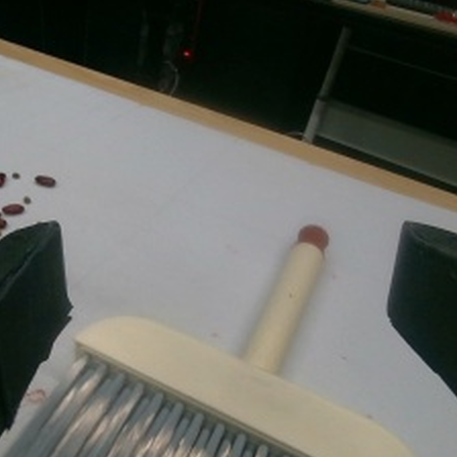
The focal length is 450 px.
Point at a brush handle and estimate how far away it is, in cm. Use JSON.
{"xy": [274, 333], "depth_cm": 25.4}
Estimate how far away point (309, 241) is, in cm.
32.0
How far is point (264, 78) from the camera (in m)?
1.761
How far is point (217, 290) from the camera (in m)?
0.277
